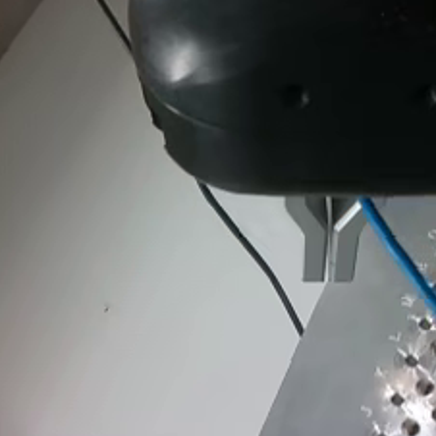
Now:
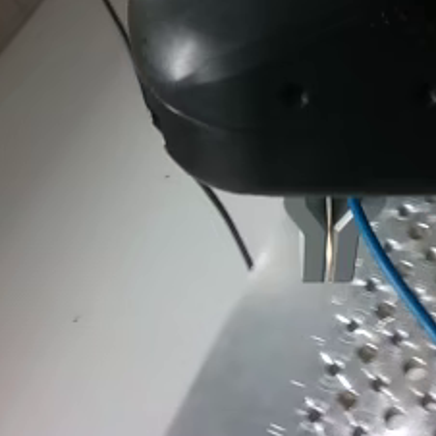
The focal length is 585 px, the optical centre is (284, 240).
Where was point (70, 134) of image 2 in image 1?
[90, 122]
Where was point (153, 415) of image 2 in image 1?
[184, 402]
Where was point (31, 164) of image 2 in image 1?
[54, 153]
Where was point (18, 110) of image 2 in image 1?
[37, 97]
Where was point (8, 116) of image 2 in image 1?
[28, 103]
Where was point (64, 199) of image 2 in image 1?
[88, 189]
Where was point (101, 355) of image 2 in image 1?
[132, 344]
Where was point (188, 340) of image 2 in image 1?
[215, 330]
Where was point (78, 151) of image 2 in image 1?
[99, 140]
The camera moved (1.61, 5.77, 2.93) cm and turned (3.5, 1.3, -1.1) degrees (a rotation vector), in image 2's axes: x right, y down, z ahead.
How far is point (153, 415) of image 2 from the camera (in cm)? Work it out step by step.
Match in image 1: (184, 402)
Lens distortion: small
Without the rotation = (184, 402) rotated by (-3.5, -1.3, 1.1) degrees = (165, 440)
Disparity in y = 440 − 415 = 25 px
Pixels from centre = 440 − 240 = 200 px
Depth = (focal length × move down − pixels from centre × move ahead) / disparity = (585 × 5.77 − 200 × 2.93) / 25 = (3375.45 − 586) / 25 = 2789.45 / 25 = 111.6 cm
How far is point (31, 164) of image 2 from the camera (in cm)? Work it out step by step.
Match in image 1: (54, 153)
Lens distortion: small
Without the rotation = (54, 153) rotated by (-3.5, -1.3, 1.1) degrees = (42, 184)
Disparity in y = 184 − 164 = 20 px
Pixels from centre = 184 − 240 = -56 px
Depth = (focal length × move down − pixels from centre × move ahead) / disparity = (585 × 5.77 − (-56) × 2.93) / 20 = (3375.45 − (-164.08)) / 20 = 3539.53 / 20 = 177.0 cm
